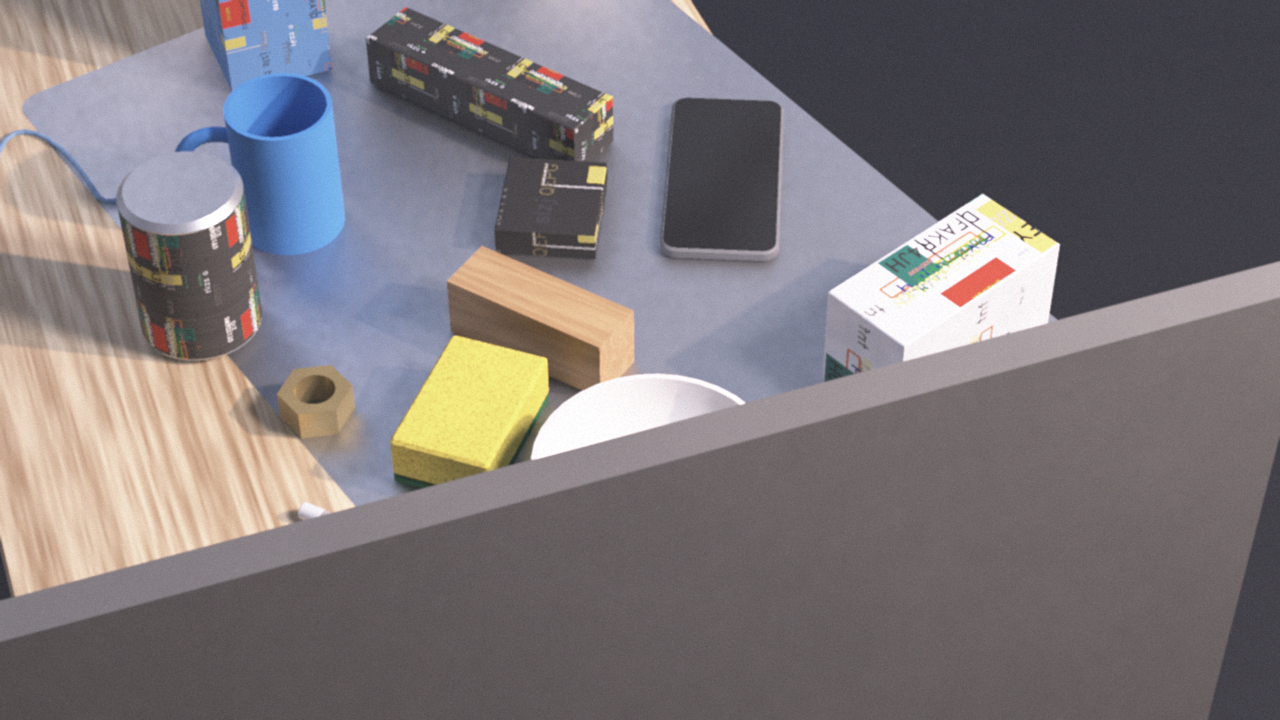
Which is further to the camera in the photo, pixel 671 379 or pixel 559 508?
pixel 671 379

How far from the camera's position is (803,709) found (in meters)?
1.135

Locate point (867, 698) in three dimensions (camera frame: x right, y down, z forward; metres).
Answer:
(0.105, 0.157, 1.147)

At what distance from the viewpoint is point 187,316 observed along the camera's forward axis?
1.473 m

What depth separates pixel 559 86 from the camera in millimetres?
1633

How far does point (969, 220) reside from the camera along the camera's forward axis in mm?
1480

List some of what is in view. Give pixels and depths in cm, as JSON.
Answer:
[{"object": "box", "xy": [942, 291], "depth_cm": 143.5}]

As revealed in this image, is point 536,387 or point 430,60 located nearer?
point 536,387

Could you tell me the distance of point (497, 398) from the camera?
1.432 m

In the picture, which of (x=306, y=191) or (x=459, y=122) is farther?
(x=459, y=122)

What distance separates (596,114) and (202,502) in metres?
0.383

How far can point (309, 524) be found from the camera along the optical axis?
0.963 meters

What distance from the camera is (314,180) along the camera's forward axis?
154.0 centimetres

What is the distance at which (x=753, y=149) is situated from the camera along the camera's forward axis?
163.4 cm

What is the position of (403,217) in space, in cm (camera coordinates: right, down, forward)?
(-15.3, -9.2, 159.9)

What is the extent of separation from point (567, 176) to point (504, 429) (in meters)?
0.243

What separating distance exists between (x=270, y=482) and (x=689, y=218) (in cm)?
33.1

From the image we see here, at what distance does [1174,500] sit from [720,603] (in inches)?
8.78
